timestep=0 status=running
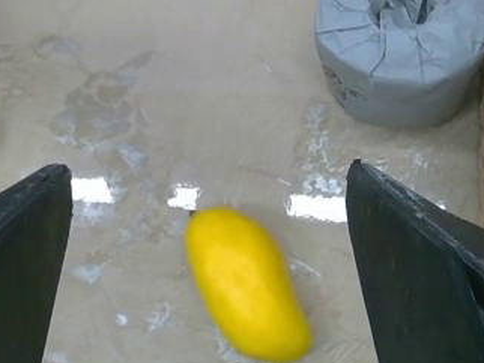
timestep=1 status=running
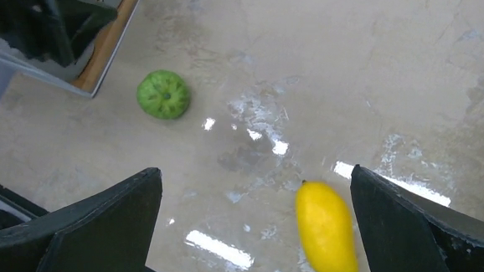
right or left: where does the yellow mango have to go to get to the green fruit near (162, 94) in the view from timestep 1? Left
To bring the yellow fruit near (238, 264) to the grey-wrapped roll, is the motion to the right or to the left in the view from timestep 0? Right
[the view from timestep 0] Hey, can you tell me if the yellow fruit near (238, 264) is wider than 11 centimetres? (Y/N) N
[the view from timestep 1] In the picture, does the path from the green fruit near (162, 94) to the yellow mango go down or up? Down
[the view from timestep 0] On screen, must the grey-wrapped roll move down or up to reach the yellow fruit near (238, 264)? Down
